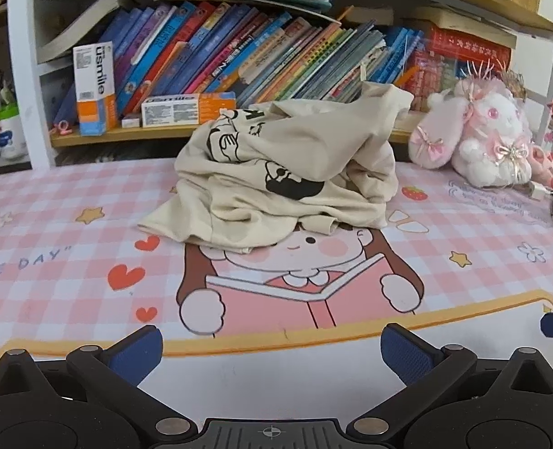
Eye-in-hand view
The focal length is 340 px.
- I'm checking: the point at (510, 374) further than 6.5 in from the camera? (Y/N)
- N
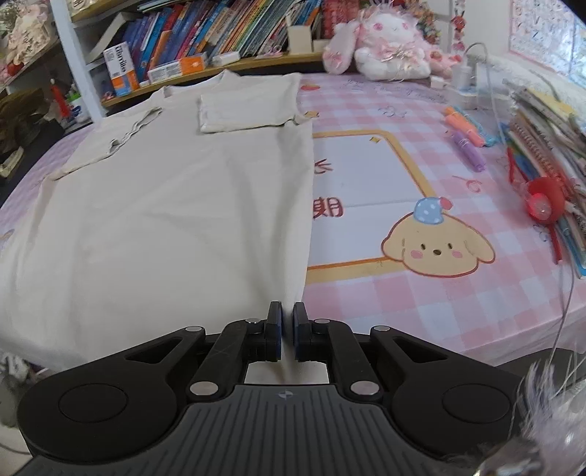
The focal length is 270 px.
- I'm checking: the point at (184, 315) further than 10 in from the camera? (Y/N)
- N
